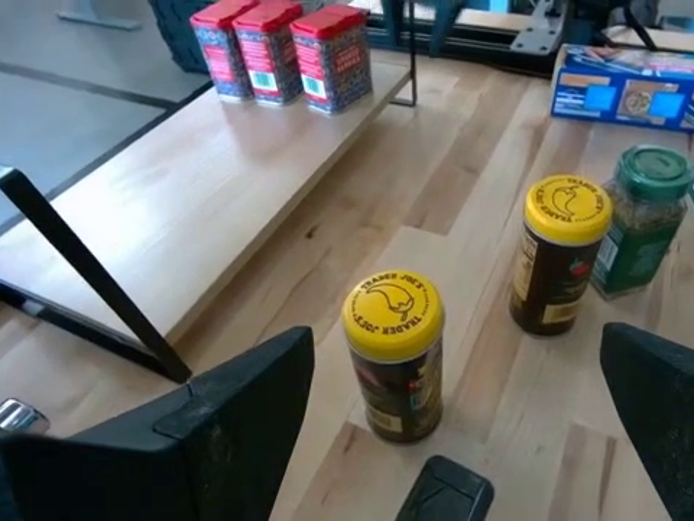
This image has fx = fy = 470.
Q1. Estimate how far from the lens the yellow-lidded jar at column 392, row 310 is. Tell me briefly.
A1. Somewhere near 21.9cm.

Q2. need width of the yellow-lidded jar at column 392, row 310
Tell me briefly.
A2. Just about 4.4cm.

